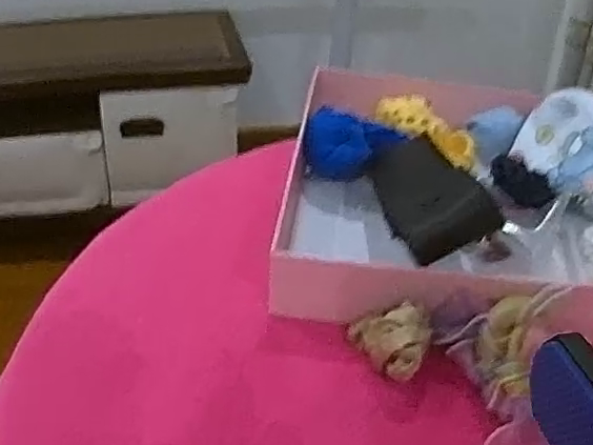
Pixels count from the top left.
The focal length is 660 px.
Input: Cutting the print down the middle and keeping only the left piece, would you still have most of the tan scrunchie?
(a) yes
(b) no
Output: b
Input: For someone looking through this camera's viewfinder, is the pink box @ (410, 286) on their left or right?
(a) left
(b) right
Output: b
